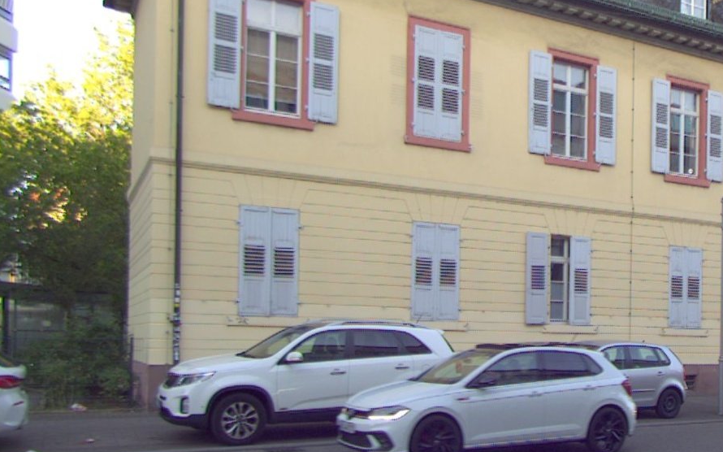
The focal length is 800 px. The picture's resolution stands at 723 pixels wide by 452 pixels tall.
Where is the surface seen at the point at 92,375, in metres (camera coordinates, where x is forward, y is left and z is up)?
(18.67, 5.73, -3.18)

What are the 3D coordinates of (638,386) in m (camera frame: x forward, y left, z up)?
(10.43, -3.77, -2.08)

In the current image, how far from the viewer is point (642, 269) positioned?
19179 millimetres

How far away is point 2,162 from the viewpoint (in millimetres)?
27443

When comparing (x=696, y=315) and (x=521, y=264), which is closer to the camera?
(x=521, y=264)

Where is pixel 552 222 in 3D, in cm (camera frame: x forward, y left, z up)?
(1842, -444, 14)

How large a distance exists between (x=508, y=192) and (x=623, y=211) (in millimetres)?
3267

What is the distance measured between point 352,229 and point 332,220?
0.46 m

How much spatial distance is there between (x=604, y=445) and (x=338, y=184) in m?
8.27

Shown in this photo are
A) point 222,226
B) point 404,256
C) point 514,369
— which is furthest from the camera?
point 404,256

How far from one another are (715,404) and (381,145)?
8.65 meters

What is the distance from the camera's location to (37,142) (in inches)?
1058

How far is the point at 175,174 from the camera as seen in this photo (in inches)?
623

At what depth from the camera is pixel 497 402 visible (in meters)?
9.60

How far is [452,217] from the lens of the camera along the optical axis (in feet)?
57.7

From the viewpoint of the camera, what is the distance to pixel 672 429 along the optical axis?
39.2 ft

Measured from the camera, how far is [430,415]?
30.9 feet

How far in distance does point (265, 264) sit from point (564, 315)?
7.03 meters

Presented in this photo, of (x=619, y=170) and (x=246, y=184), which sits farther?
(x=619, y=170)

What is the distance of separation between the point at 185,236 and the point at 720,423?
33.5 ft

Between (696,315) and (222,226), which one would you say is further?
(696,315)

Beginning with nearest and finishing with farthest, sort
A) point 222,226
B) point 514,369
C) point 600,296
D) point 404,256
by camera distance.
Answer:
point 514,369
point 222,226
point 404,256
point 600,296

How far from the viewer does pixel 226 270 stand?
52.3ft
